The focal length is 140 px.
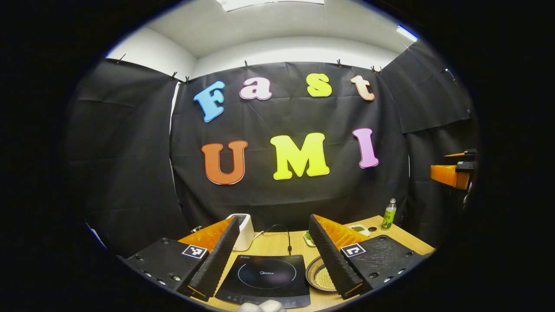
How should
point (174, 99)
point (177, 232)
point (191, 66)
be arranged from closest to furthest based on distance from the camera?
point (177, 232) < point (174, 99) < point (191, 66)

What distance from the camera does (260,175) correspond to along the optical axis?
81.1 centimetres

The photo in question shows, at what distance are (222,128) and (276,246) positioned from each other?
0.834 m

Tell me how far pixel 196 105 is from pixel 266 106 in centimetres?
53.4

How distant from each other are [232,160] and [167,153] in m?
0.479

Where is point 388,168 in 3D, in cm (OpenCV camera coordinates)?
(76.5, 8.5, 72.2)

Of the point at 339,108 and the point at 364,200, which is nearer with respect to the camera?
the point at 364,200

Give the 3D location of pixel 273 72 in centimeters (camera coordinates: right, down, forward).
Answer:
(-2.4, -72.6, 86.2)

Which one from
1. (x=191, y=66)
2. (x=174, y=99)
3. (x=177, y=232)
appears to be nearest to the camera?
(x=177, y=232)

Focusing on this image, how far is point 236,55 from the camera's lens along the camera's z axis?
92.9cm

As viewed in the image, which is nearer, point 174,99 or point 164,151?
point 164,151

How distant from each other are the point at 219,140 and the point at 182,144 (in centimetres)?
29.5

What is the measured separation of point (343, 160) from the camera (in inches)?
31.36

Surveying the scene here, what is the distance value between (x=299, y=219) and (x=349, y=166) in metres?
0.484

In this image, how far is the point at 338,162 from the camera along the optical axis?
80.4 centimetres

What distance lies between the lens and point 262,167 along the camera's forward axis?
2.673ft

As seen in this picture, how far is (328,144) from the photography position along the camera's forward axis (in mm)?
821

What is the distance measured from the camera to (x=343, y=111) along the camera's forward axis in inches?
32.60

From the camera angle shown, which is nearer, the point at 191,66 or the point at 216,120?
the point at 216,120

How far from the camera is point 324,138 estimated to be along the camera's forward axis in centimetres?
82.5

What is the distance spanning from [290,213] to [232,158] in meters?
0.525

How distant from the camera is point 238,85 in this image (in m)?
0.854

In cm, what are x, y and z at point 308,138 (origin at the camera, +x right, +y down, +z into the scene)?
(19.8, -12.9, 82.5)
